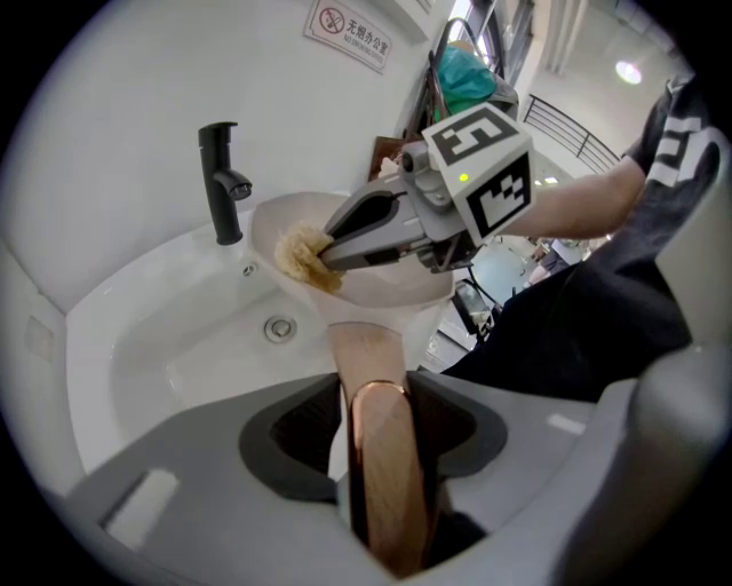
* **distance the wooden handle @ (370,354) to pixel (398,410):** 3.5 centimeters
* **3D dist pixel (503,172) to pixel (308,348):** 34.9 centimeters
* **the wooden handle @ (370,354)-to-pixel (397,175) depth gap:** 5.6 centimeters
* **direct distance pixel (316,137)–pixel (397,175):** 33.2 centimeters
* **camera depth of pixel (458,176):** 8.5 centimeters
* **depth reading for pixel (316,137):** 32.0 centimeters
* **straight-line distance pixel (510,197) to pixel (458,176):** 4.4 centimeters
